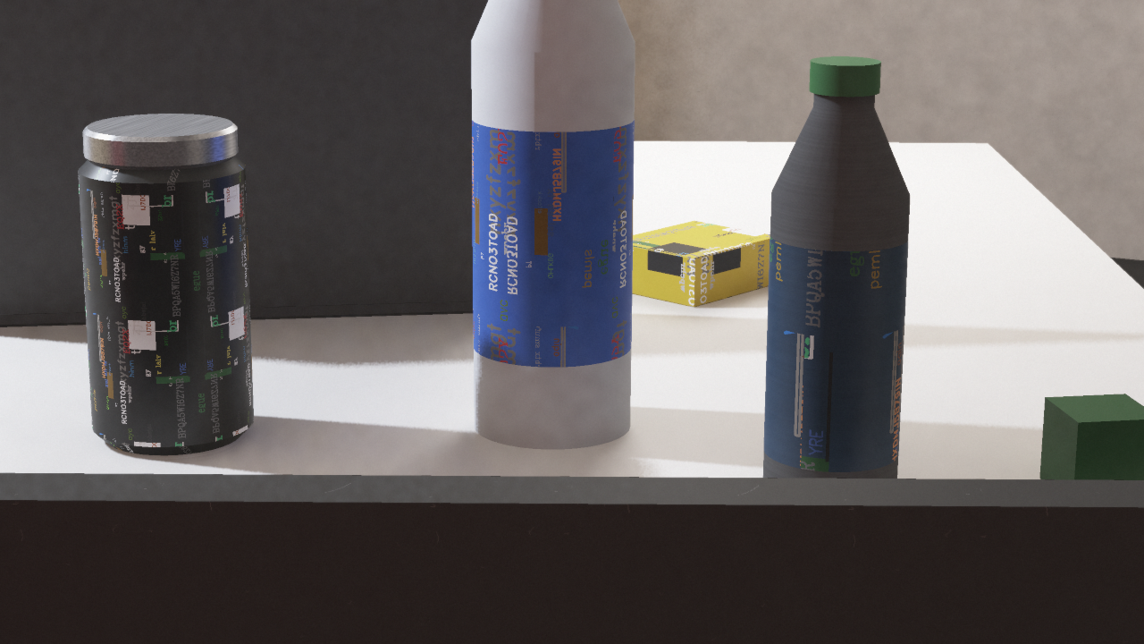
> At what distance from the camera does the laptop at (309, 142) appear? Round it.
~46 inches
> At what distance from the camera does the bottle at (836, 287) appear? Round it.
~35 inches
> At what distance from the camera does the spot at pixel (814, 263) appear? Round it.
~35 inches
